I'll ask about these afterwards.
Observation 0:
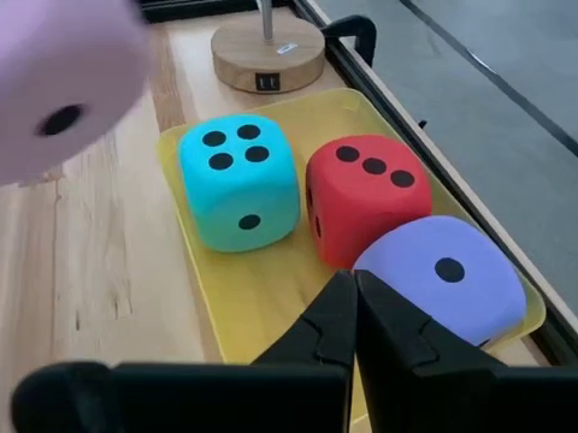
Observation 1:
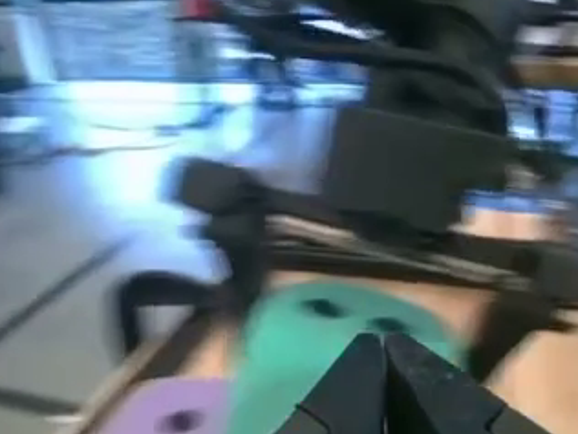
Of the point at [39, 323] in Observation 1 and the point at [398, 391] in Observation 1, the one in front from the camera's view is the point at [398, 391] in Observation 1.
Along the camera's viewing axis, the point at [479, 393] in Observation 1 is 7.7 cm out.
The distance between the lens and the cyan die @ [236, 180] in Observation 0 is 26.9 cm.
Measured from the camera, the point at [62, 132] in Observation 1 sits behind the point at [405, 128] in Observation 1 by 438.9 cm.
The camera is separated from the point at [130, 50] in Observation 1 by 515.0 cm.
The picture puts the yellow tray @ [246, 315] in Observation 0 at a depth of 29.3 cm.
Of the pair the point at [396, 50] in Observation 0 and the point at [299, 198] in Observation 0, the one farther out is the point at [396, 50] in Observation 0.
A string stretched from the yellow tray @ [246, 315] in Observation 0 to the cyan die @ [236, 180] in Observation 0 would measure 10.1 cm.
